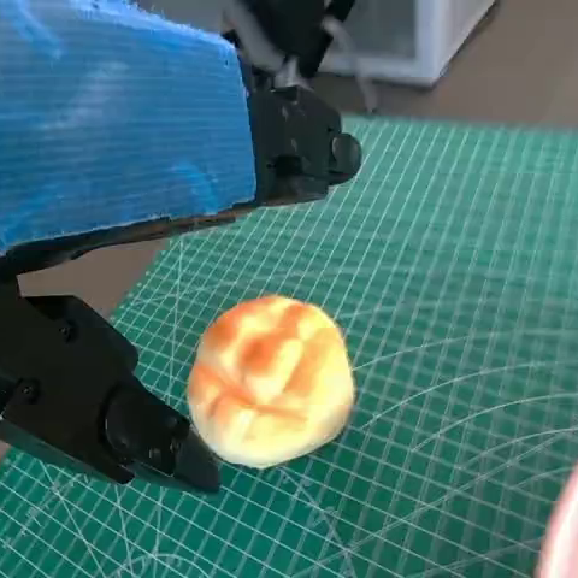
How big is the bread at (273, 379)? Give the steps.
Physical span ≈ 7.1 cm
Edges: (187, 401), (349, 361)
Span in the image = √((349 − 187)² + (401 − 361)²) = 167 px
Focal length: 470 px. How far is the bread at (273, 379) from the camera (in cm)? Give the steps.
Depth = focal length × physical span ÷ span in the image = 470 × 7.1 ÷ 167 = 20.0 cm
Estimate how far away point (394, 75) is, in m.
1.46
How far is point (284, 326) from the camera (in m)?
0.20
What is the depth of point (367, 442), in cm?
21.2
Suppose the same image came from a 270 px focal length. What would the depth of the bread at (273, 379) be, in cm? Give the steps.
Depth = focal length × physical span ÷ span in the image = 270 × 7.1 ÷ 167 = 11.5 cm
